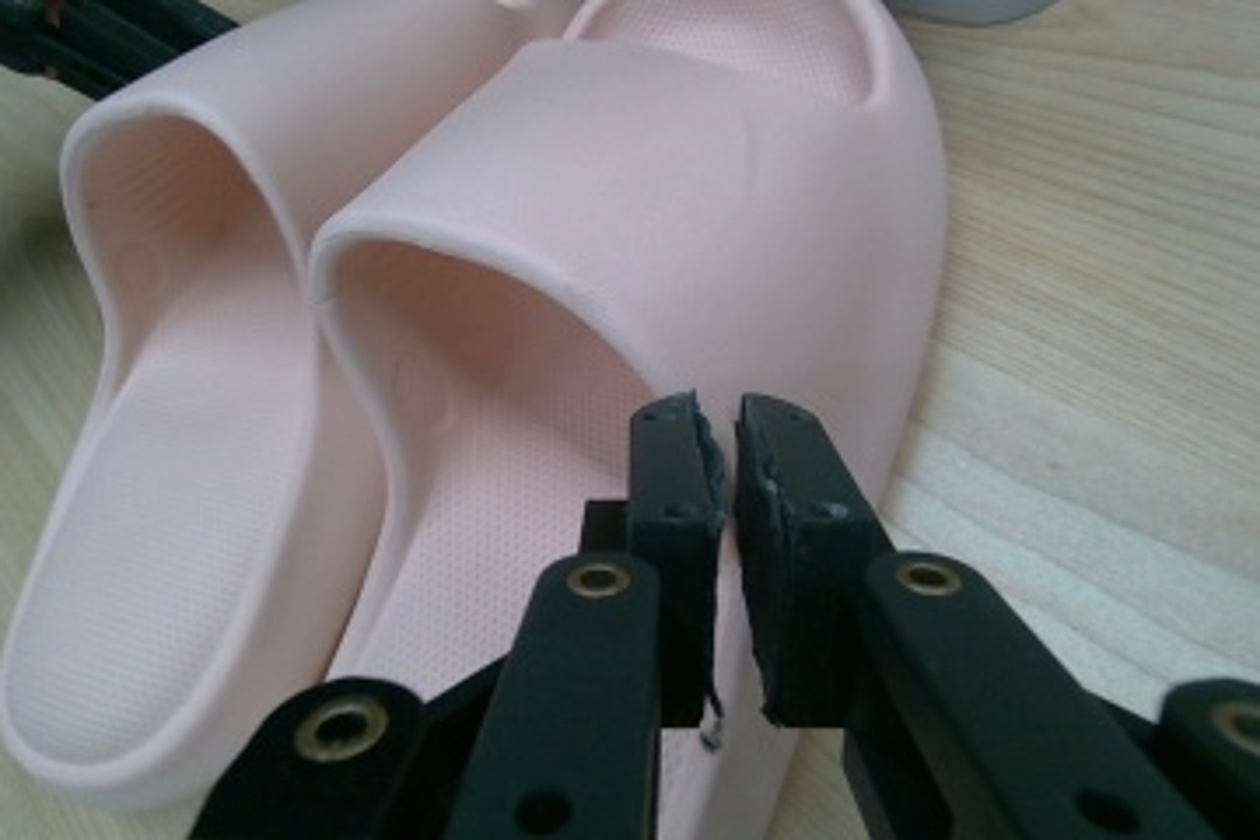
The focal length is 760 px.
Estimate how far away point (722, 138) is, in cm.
11.9
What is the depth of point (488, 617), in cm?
17.1
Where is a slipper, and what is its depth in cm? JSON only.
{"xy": [656, 229], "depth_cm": 9.9}
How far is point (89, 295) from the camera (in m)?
0.284
